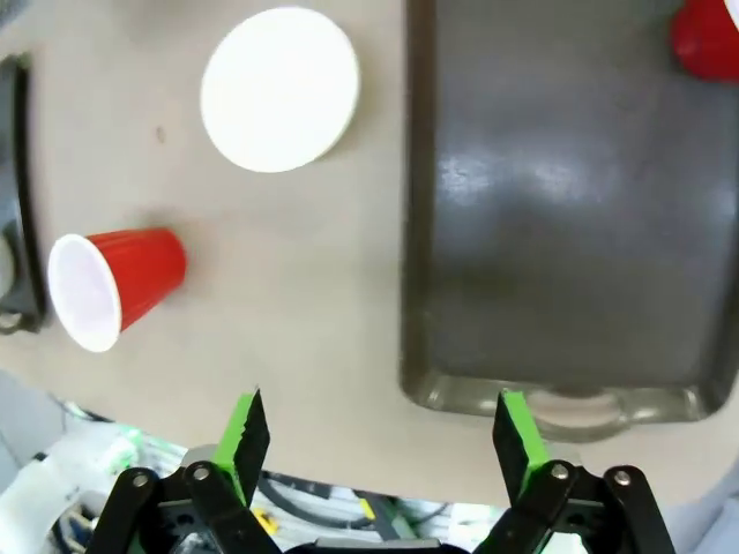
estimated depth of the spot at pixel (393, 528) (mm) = 542
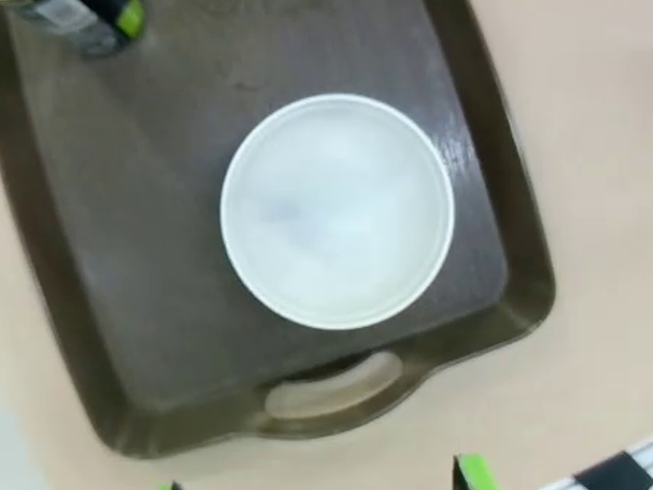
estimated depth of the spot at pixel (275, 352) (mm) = 309
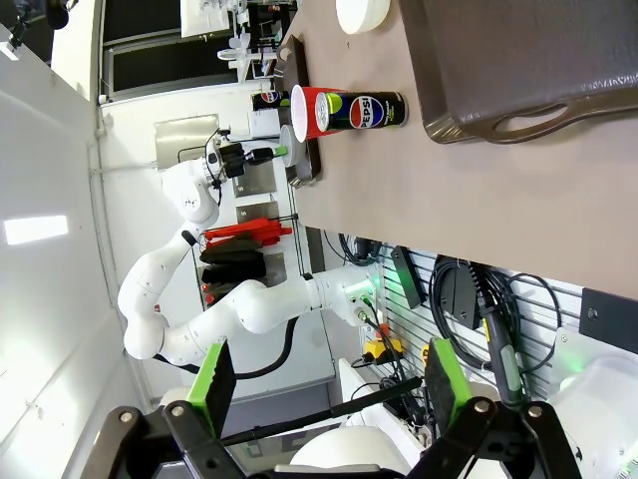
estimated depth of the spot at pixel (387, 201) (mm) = 568
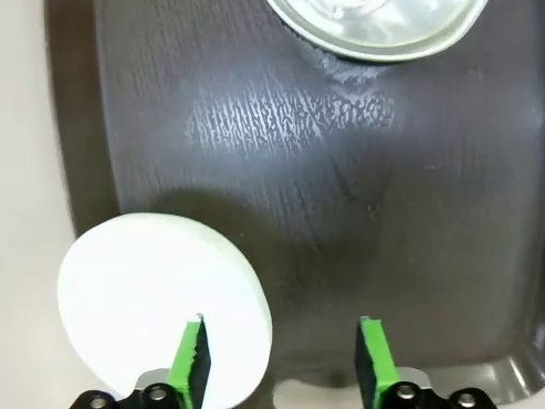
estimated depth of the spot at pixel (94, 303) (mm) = 180
